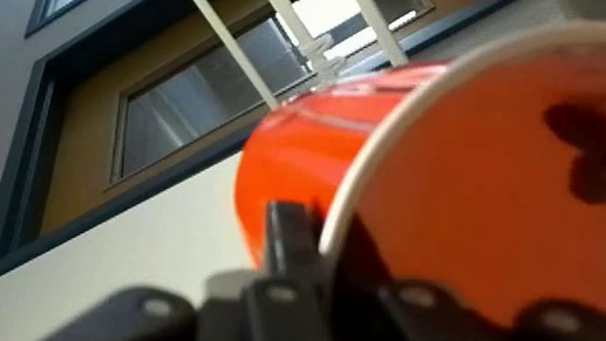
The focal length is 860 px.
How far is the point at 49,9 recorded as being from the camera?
3756 mm

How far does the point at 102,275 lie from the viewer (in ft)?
3.437

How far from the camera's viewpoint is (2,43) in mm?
3538

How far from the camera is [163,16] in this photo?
3.513 m

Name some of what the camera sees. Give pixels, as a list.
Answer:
- red cup [533, 223]

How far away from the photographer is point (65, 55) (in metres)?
3.392

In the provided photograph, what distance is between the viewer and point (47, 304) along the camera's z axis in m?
1.049

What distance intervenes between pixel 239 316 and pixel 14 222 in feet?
8.718

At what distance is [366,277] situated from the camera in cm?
15.0

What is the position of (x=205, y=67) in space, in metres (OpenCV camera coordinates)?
(-0.365, -0.387, 3.208)

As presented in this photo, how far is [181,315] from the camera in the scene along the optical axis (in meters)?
0.118

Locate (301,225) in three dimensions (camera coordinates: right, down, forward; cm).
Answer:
(-0.1, 1.0, 15.5)
